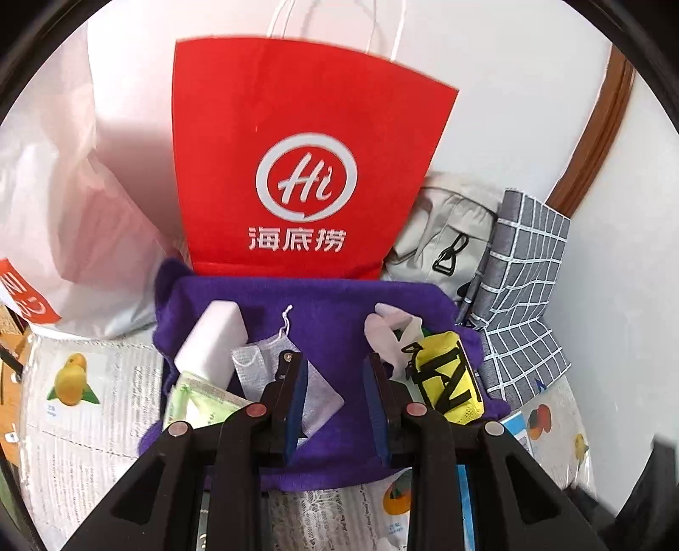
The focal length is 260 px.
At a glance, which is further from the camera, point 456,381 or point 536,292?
point 536,292

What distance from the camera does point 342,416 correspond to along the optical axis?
0.236m

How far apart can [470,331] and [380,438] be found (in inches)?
10.83

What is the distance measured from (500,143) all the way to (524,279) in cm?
24.0

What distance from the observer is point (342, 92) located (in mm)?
148

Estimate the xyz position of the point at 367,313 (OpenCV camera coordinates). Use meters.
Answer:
(0.040, 0.023, 0.324)

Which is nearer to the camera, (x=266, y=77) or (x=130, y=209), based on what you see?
(x=266, y=77)

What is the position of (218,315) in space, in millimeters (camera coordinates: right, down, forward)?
(-104, 19, 216)

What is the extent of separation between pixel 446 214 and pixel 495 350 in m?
0.204

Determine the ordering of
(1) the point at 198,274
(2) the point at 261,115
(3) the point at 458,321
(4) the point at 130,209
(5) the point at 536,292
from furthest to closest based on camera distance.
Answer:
(5) the point at 536,292 > (3) the point at 458,321 > (1) the point at 198,274 > (4) the point at 130,209 > (2) the point at 261,115

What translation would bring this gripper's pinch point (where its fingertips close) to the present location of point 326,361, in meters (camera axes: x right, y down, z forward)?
(-0.009, 0.037, 0.142)

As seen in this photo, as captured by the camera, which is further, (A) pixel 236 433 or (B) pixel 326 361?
(B) pixel 326 361

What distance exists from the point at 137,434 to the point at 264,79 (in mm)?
317

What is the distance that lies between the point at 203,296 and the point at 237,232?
83mm

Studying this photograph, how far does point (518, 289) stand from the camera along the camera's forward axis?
1.018 feet

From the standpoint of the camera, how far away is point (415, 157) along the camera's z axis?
0.203 m

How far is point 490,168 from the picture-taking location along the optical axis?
1.195 ft

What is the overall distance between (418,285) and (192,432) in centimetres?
32.0

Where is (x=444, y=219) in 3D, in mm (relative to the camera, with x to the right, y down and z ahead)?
(136, -93, 294)

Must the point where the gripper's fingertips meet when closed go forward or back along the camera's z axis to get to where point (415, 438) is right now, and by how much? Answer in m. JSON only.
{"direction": "back", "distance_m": 0.061}

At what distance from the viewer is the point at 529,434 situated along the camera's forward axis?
26.2 cm

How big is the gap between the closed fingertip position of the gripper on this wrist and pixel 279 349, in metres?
0.143

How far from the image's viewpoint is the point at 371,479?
0.633ft

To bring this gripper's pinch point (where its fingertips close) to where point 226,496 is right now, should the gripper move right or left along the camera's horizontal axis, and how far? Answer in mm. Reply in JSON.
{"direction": "left", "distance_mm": 25}

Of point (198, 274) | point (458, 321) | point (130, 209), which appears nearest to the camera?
point (130, 209)

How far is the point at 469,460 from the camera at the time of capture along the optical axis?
0.062 metres

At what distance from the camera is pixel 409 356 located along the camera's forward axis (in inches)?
9.79
